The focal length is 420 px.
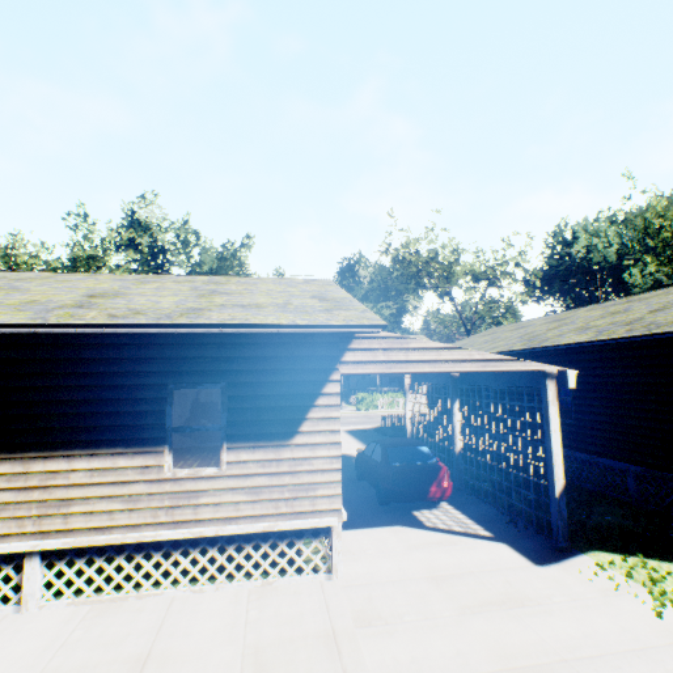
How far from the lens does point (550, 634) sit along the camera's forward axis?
19.5 feet

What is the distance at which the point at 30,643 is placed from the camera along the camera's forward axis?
6.13 m

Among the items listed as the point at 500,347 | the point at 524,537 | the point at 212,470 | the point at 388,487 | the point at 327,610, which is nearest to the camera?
the point at 327,610

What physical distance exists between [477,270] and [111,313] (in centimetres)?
4754

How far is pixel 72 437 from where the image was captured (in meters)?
7.27

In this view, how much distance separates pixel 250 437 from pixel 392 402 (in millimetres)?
38238

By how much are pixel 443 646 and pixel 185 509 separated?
14.9 ft

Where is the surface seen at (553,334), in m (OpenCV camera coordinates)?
(7.73, -0.06, 14.77)

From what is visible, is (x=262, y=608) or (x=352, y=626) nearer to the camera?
(x=352, y=626)

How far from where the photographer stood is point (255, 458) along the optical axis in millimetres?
7699

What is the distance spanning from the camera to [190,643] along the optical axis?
6.01 m

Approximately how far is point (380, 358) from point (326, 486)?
8.52ft

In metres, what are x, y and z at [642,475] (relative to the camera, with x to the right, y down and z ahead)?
(8.28, 3.78, 11.30)

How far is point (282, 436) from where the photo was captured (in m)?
7.81

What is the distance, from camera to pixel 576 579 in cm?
748

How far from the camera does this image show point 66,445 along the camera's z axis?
7.24 meters

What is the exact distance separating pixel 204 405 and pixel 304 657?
12.6 meters

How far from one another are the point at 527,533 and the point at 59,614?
30.1 ft

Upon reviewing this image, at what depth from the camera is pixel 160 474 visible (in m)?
7.43

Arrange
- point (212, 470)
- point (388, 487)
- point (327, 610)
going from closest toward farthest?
point (327, 610) < point (212, 470) < point (388, 487)

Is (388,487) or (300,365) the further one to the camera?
(388,487)

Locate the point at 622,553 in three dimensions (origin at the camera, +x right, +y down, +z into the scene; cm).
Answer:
(578, 438, 849)

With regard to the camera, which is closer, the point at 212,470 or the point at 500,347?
the point at 212,470
